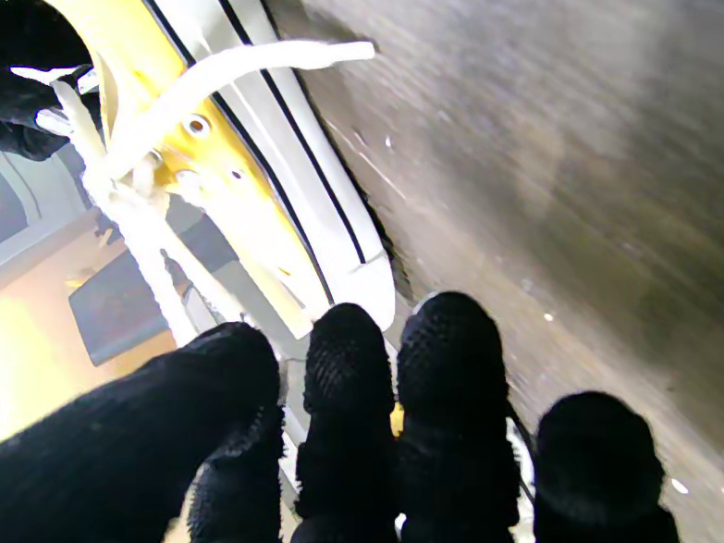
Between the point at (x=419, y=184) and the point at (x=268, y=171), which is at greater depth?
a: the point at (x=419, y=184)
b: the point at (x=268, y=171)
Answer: b
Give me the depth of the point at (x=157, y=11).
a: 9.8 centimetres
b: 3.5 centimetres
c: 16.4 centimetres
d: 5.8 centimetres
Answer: c
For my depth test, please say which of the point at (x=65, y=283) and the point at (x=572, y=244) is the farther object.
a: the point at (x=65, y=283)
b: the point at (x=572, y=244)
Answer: a
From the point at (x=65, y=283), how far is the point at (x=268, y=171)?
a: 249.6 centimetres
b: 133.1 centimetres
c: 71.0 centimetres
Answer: c
